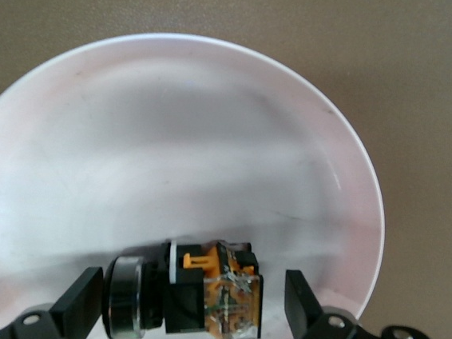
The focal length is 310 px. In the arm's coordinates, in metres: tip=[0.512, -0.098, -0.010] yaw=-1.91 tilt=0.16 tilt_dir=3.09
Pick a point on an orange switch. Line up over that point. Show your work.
Orange switch: at (192, 295)
Going straight down, the gripper lands at: (197, 277)
Gap right in the picture: about -0.002 m
Gap up in the picture: about 0.016 m (measured parallel to the ground, though from here the point appears below the landing spot)
Picture right, in the arm's axes = (cos(yaw), sin(yaw)) = (cos(-1.91), sin(-1.91)) = (-0.333, -0.943)
Picture up, in the arm's axes = (-sin(yaw), cos(yaw)) = (0.943, -0.333)
Move = gap right * picture right + gap up * picture up = -0.002 * (-0.333, -0.943) + 0.016 * (0.943, -0.333) = (0.016, -0.003) m
Target = tip + move = (0.512, -0.098) + (0.016, -0.003) = (0.528, -0.101) m
Length of the move = sqrt(0.016^2 + (-0.003)^2) = 0.016 m
Lined up before moving (within 0.02 m)? 0.016 < 0.02, so yes
